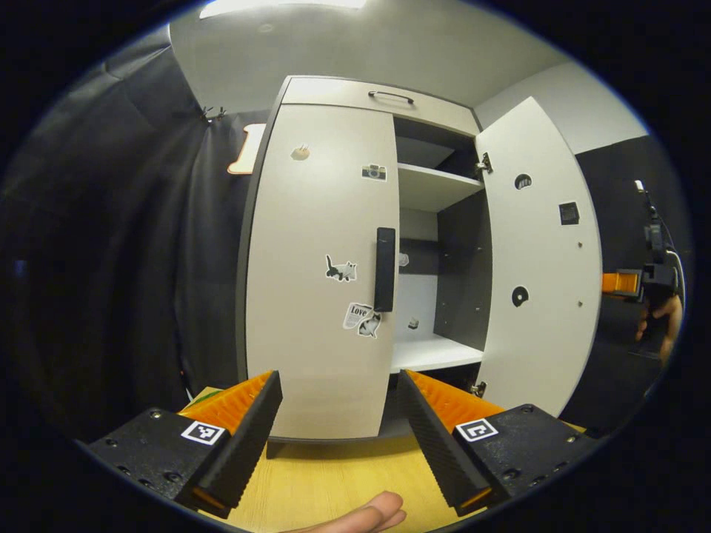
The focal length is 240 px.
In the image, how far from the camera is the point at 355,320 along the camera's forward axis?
373mm

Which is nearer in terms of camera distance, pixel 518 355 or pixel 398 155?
pixel 518 355

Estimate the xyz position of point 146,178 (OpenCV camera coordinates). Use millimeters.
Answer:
(-608, -305, 445)

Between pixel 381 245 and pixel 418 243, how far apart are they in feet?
1.348

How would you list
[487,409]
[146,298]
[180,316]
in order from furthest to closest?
[180,316], [146,298], [487,409]

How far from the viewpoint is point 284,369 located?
13.76 inches

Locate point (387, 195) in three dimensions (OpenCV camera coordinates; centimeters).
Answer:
(5.8, -14.1, 39.5)

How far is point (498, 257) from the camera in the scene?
1.422 feet

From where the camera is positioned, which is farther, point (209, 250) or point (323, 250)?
point (209, 250)

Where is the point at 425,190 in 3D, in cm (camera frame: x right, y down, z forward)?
(17.9, -21.6, 55.2)

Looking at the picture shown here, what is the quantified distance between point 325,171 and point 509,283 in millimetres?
419

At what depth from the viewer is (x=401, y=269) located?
717mm

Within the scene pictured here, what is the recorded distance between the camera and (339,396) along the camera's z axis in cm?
36.7

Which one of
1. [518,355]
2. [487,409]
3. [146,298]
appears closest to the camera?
[487,409]

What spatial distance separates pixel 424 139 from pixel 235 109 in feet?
3.019

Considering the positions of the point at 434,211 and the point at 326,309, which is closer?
the point at 326,309

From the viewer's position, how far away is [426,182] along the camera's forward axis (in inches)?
19.63

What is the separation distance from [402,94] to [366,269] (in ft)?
1.681

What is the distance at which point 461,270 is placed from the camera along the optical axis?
597mm

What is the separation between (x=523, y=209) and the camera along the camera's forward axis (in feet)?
1.139

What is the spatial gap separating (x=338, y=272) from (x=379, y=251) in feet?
0.246

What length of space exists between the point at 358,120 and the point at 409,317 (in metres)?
0.633

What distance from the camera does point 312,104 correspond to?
391 mm
